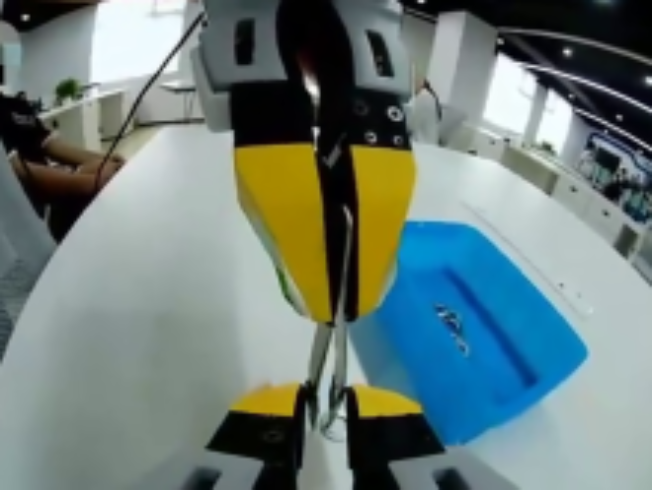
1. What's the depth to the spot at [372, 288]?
8 cm
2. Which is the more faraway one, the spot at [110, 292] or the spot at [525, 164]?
the spot at [525, 164]
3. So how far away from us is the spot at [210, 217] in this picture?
29 cm
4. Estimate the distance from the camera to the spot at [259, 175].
7 cm
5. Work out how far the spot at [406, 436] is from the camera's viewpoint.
7 cm
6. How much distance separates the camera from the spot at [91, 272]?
18 cm
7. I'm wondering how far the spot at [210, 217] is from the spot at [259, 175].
24 cm
